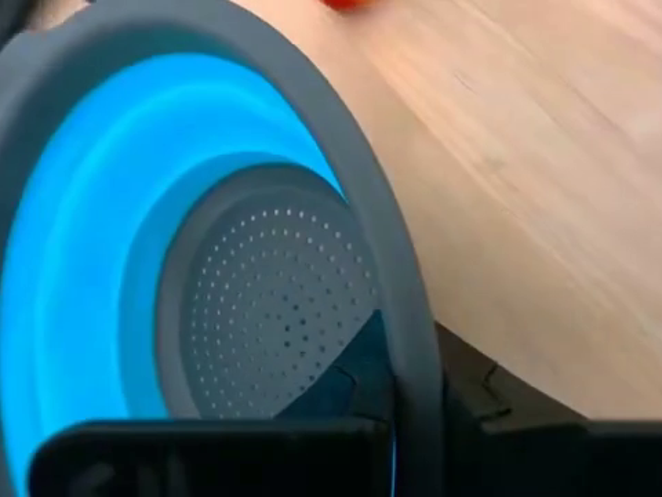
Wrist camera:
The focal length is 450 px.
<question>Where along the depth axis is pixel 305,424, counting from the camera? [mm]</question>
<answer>roughly 36mm</answer>
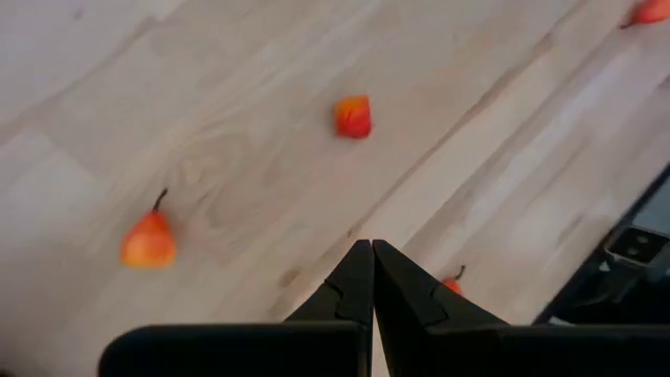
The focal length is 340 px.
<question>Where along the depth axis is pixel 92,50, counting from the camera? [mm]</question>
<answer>roughly 191mm</answer>
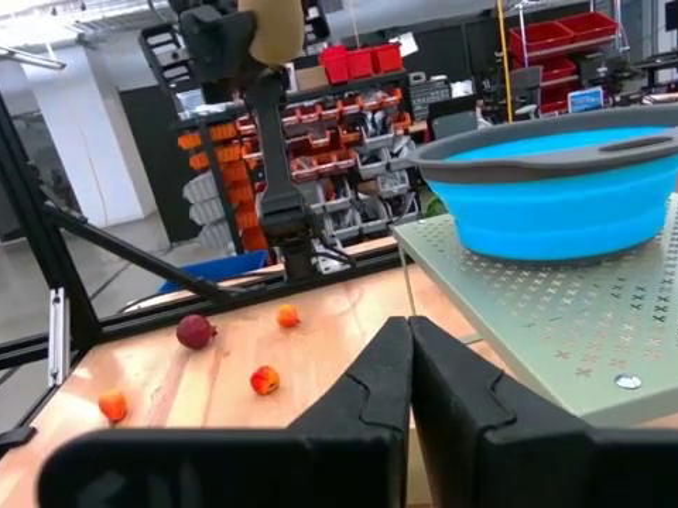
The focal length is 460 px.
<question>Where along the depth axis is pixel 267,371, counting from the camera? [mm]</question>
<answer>roughly 513mm</answer>
